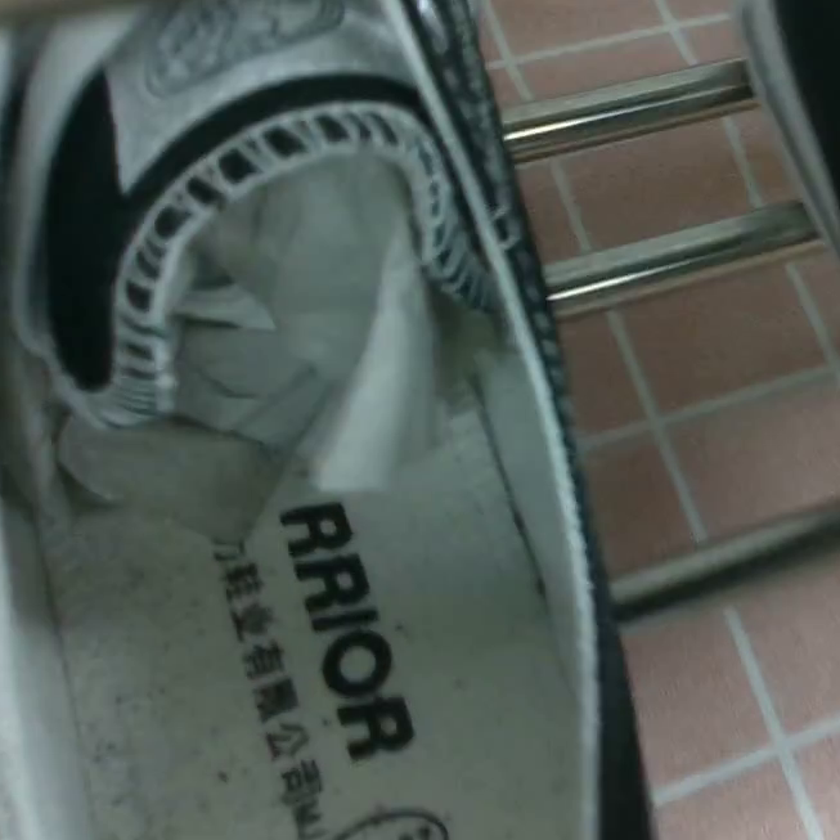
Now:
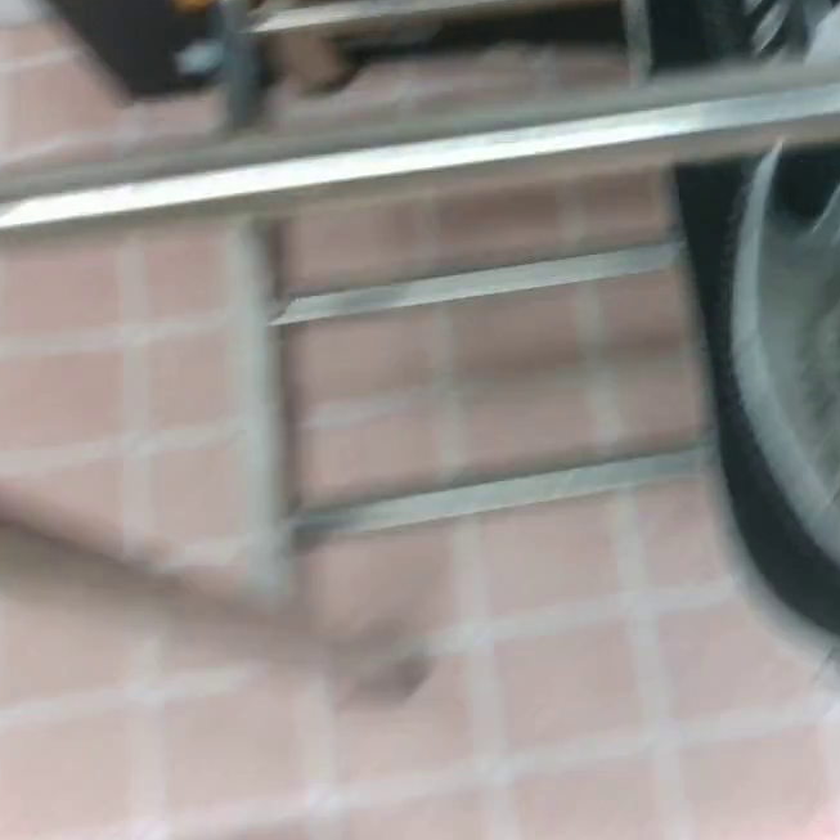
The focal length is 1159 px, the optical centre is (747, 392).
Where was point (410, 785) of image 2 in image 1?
out of view
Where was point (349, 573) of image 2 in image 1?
out of view
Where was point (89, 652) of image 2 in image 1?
out of view
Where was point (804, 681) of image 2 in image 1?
out of view
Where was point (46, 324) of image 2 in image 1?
out of view
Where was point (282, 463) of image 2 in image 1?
out of view
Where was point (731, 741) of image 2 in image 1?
out of view
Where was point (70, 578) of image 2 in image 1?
out of view
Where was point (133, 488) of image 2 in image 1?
out of view
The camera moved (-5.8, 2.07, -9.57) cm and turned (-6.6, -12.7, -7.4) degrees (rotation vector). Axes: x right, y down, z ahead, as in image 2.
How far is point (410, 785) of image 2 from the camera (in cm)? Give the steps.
In image 1: out of view, so can't triangulate
Estimated depth ≈ 32.2 cm
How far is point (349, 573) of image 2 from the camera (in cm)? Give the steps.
In image 1: out of view, so can't triangulate
Estimated depth ≈ 34.5 cm
